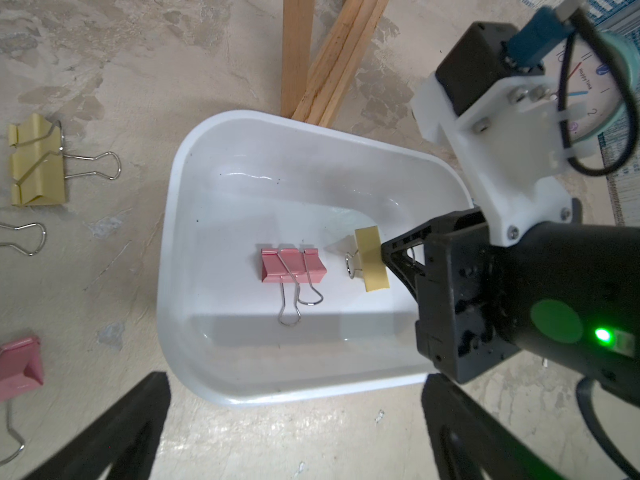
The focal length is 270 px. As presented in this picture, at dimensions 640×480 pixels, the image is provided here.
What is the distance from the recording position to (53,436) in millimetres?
149

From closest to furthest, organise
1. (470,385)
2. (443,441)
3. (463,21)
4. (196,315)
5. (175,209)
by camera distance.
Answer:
(443,441)
(175,209)
(196,315)
(470,385)
(463,21)

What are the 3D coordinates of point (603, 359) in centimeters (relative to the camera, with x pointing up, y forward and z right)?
(-3.6, 9.6, 9.2)

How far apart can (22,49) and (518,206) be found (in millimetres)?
315

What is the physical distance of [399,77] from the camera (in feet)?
1.069

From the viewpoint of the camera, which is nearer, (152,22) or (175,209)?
(175,209)

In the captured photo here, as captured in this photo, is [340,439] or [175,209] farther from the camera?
[340,439]

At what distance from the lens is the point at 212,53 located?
22.6cm

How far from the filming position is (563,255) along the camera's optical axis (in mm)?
108

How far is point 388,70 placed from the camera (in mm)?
319

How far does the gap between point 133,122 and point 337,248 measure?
0.621 ft

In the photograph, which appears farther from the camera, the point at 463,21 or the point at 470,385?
the point at 463,21

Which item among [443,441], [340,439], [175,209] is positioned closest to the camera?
[443,441]

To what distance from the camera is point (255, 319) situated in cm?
20.6

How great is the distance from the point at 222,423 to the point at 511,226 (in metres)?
0.210

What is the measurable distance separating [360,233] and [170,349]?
0.496 ft

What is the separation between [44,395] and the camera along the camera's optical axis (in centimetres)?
14.9

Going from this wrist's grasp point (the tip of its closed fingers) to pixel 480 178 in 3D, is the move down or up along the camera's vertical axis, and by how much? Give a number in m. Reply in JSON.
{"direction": "up", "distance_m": 0.074}

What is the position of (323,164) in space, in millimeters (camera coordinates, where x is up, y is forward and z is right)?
(59, 222, 1)

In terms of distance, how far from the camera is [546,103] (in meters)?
0.114

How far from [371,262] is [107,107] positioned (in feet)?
0.747

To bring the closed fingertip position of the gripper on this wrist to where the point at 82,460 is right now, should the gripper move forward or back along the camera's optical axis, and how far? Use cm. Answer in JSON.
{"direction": "back", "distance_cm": 4.1}

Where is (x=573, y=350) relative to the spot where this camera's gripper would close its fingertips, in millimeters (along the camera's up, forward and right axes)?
(12, 7, 96)

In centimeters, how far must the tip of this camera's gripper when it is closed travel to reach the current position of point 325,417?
15.6

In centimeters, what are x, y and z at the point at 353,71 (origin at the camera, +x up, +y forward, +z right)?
(13.2, 22.3, 2.7)

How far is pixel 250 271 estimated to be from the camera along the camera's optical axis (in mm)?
209

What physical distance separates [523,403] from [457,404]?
34.2cm
